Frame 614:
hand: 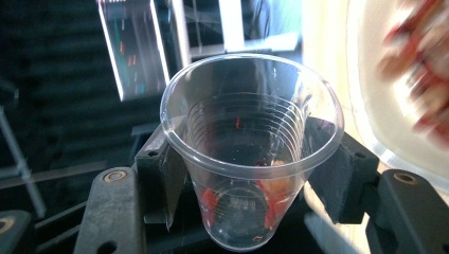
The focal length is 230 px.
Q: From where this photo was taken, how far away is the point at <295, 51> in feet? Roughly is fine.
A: 5 ft.
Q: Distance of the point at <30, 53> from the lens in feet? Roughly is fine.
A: 6 ft.
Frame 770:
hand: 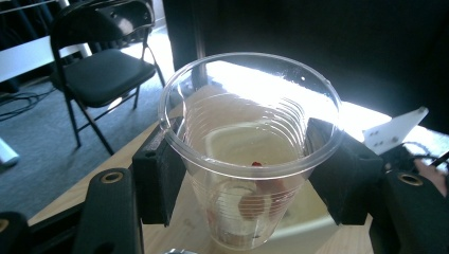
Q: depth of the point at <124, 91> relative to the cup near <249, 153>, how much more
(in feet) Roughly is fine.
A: 3 ft.
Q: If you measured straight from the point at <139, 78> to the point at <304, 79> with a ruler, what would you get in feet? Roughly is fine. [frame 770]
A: 3 ft.
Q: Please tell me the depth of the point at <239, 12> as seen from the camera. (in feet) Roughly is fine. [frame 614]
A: 6 ft.
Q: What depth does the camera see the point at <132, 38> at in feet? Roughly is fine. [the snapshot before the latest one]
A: 5 ft.
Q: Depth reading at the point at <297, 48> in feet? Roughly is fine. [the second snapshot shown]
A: 4 ft.
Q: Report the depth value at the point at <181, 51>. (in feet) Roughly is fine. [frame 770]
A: 5 ft.
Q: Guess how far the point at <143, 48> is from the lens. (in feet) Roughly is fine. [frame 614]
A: 5 ft.
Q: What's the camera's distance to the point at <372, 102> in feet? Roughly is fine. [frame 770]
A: 4 ft.
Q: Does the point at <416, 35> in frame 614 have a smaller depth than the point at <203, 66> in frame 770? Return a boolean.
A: False
